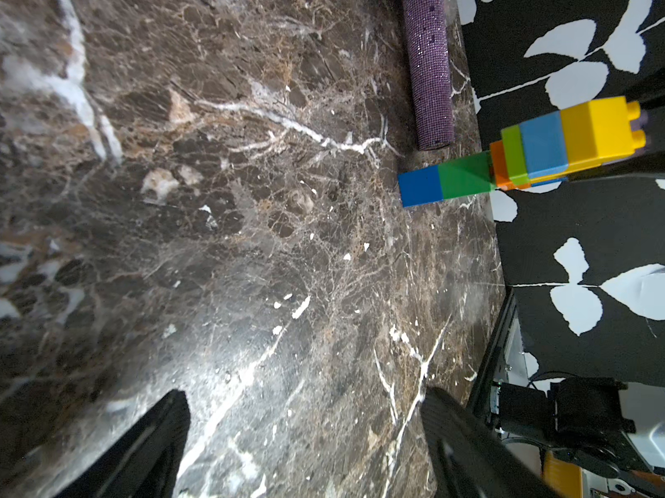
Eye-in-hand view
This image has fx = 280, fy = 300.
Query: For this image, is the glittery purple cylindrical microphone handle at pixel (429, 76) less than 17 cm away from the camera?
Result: No
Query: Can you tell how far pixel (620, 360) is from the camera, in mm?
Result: 639 mm
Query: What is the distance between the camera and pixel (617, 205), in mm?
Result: 566 mm
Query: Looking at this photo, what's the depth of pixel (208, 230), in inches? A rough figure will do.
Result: 5 in
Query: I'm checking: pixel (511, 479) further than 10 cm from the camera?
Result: No
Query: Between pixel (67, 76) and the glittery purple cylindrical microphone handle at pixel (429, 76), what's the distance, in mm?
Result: 319 mm
